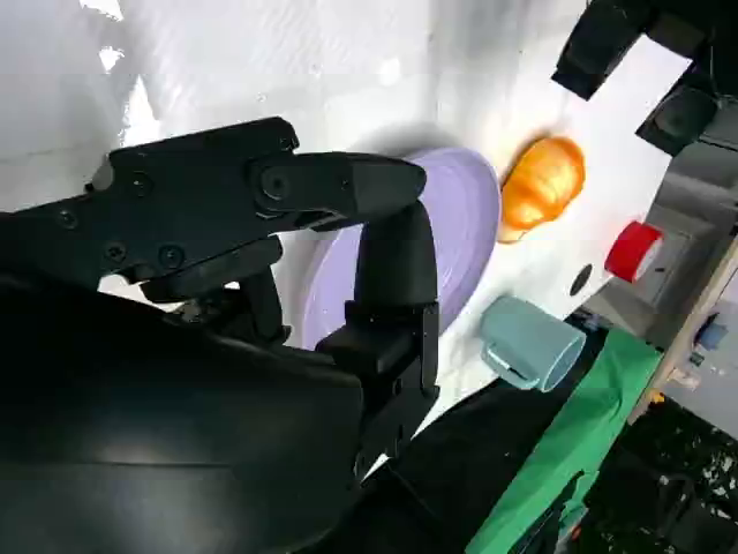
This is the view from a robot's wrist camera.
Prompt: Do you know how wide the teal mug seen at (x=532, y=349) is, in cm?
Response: 10.6 centimeters

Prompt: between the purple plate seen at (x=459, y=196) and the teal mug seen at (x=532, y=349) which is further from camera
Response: the teal mug

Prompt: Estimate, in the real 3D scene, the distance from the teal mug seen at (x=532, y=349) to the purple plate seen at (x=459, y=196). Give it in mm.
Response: 207 millimeters

